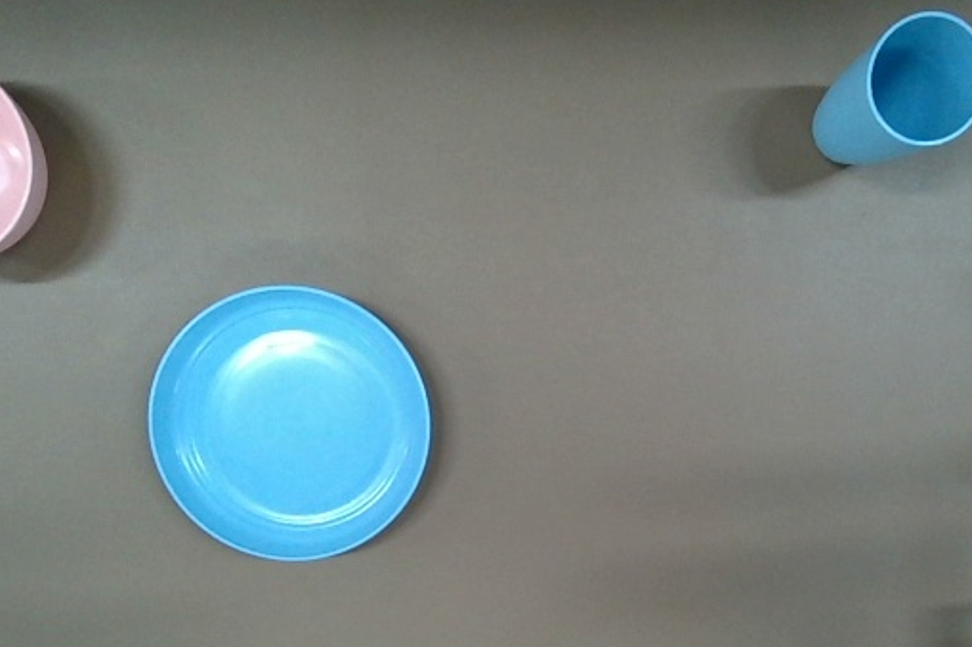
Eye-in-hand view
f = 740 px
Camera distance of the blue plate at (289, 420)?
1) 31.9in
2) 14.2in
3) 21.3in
3) 21.3in
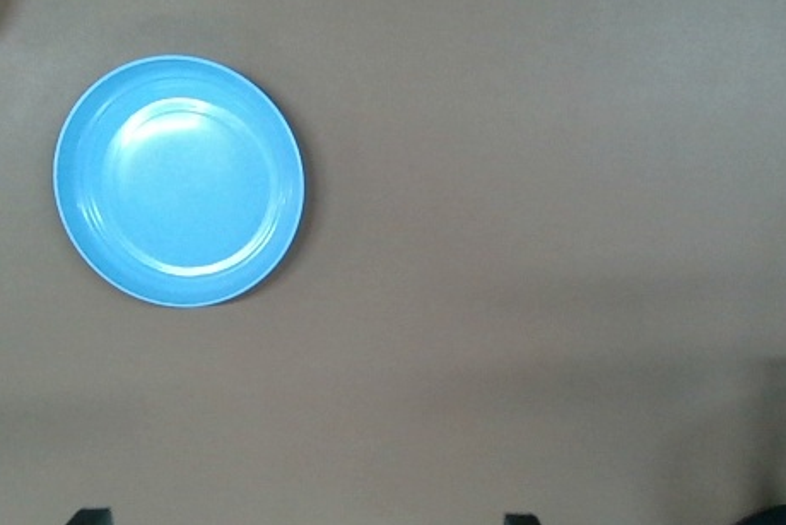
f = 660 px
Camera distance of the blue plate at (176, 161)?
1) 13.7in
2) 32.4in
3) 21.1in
3) 21.1in
